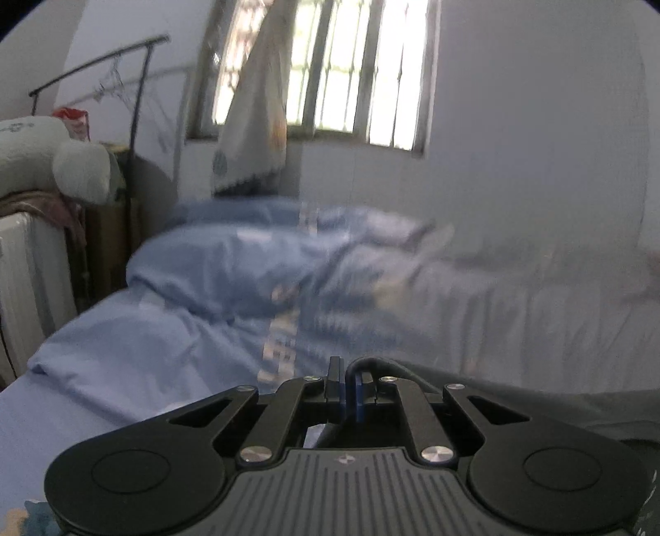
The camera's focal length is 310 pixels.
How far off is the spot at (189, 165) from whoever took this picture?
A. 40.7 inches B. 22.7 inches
A

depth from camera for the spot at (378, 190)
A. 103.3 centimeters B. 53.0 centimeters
A

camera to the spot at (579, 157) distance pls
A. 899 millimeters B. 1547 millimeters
A

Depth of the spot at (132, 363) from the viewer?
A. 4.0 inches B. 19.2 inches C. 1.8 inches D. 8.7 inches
B

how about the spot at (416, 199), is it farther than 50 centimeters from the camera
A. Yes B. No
A

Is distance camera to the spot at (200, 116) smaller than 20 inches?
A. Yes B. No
B

